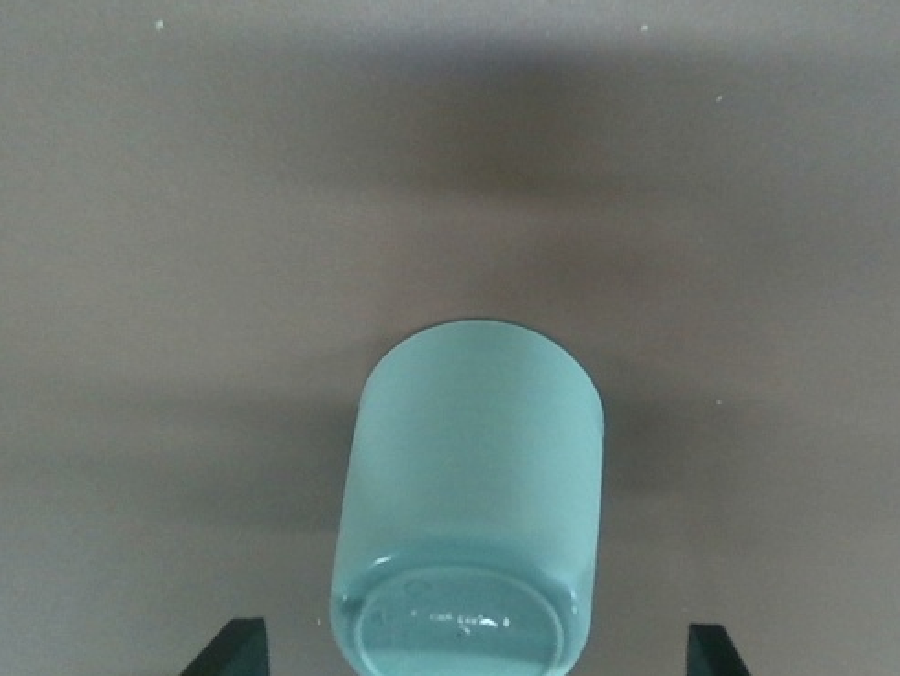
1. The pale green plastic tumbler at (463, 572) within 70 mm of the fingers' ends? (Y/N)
Y
